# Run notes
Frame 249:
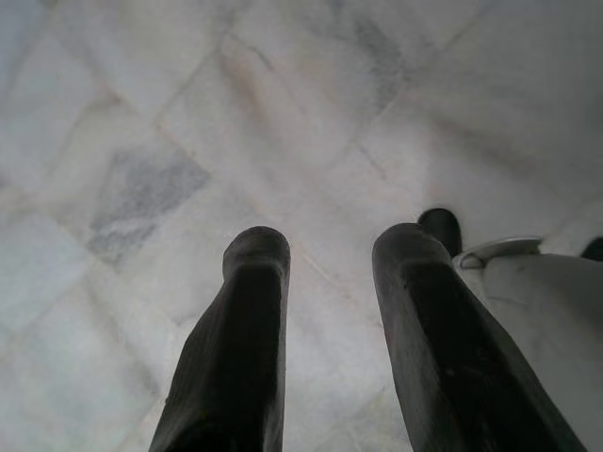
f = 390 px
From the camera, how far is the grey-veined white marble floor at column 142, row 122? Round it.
0.63 meters.
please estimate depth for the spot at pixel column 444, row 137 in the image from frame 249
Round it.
0.57 meters.
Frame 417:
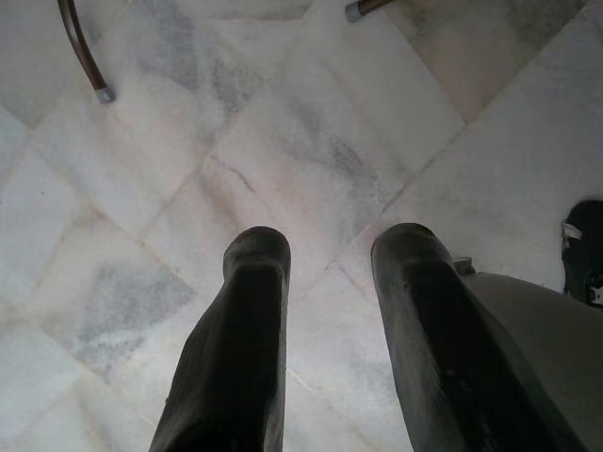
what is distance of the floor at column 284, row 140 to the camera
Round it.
0.60 meters.
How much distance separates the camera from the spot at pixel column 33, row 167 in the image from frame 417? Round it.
0.65 meters.
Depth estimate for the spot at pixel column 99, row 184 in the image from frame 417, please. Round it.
0.64 meters.
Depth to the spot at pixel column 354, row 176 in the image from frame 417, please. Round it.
0.59 meters.
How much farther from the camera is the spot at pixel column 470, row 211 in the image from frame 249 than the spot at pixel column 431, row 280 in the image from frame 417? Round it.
0.50 meters.
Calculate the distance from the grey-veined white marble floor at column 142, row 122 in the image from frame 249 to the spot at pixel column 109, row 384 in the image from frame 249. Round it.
0.46 meters.
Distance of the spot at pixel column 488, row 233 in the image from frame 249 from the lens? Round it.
0.57 meters.
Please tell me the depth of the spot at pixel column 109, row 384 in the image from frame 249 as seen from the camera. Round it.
0.68 meters.
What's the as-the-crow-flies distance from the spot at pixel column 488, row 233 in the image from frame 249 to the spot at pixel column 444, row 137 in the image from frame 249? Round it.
0.16 meters.
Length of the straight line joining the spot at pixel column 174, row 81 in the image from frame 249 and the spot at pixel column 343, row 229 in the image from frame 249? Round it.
0.36 meters.
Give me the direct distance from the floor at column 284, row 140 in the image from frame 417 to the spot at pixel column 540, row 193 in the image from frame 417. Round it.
0.39 meters.
